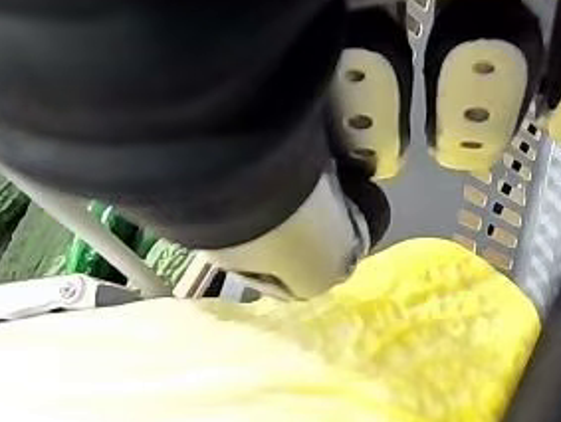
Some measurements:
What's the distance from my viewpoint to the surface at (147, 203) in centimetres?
7.8
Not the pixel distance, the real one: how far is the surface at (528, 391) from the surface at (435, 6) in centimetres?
5.6
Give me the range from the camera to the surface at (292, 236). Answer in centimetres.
9.5
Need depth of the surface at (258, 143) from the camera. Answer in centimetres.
7.4
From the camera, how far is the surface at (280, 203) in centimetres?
8.6
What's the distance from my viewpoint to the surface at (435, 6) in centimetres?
8.7
